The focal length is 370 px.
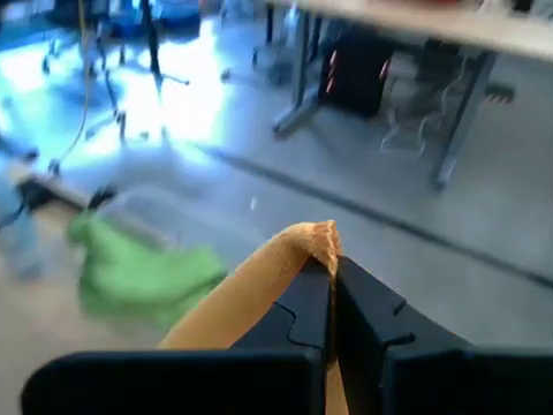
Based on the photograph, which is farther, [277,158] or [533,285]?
[277,158]

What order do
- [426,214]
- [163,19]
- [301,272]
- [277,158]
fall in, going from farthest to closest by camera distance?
1. [163,19]
2. [277,158]
3. [426,214]
4. [301,272]

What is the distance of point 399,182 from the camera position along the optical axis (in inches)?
92.40

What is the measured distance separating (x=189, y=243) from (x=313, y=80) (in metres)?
2.73

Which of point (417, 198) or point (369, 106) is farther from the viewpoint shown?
point (369, 106)

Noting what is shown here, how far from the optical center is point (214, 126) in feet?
9.07

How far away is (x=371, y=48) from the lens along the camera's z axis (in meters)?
2.68

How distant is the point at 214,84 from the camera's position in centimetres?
330.0

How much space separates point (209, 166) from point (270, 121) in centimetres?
72.0

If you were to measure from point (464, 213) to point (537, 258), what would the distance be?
1.429ft

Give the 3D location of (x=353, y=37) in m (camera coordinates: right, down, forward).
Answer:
(0.561, -1.240, 2.695)

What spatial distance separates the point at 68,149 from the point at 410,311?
2.75 meters

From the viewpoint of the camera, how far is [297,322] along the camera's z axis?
0.07 metres

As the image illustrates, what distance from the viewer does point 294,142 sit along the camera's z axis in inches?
104.31

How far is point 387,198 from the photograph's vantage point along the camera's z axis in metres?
2.22

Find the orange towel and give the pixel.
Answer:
(308,244)

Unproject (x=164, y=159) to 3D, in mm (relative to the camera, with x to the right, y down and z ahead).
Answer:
(-713, -304, 2426)

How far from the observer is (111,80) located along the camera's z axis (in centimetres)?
322.6
